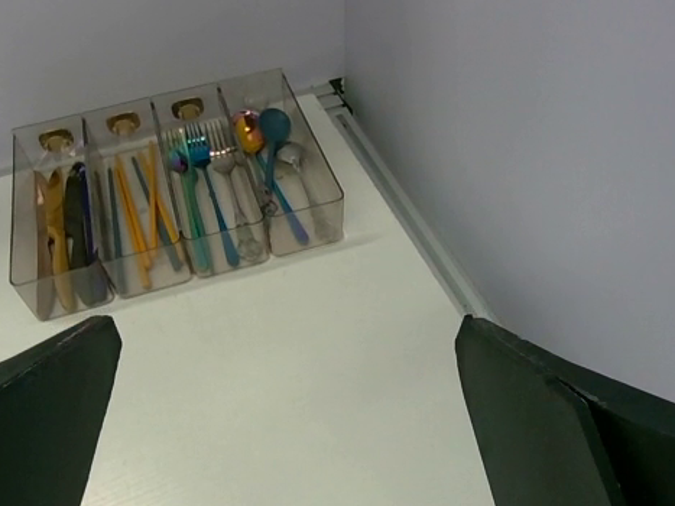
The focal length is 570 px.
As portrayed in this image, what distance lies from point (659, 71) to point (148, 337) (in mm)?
431

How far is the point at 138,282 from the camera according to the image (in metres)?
0.524

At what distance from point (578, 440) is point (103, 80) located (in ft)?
2.245

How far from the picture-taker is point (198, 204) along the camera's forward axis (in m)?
0.610

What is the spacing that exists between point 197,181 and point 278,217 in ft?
0.488

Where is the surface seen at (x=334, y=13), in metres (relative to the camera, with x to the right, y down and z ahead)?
(-0.004, -0.299, 0.711)

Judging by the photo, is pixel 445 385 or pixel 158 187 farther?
pixel 158 187

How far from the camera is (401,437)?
454 mm

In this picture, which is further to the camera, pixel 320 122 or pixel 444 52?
pixel 320 122

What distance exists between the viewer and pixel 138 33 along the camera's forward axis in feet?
2.058

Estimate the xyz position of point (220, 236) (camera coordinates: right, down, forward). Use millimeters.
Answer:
(-109, -16, 522)

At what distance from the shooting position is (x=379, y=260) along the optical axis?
0.567 meters

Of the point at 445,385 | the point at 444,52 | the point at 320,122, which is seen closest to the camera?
the point at 445,385

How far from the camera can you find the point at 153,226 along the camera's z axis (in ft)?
1.920

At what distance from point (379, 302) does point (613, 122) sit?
9.81 inches

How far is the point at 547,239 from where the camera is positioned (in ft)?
1.512

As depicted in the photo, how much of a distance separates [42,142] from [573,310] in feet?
1.917

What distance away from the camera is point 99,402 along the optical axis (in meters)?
0.131

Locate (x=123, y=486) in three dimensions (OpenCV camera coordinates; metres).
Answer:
(-0.164, 0.180, 0.424)

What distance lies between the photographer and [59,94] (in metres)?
0.639

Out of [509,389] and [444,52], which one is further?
[444,52]

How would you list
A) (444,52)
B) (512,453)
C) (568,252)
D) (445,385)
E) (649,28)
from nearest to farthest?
(512,453) < (649,28) < (568,252) < (445,385) < (444,52)

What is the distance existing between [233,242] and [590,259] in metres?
0.299
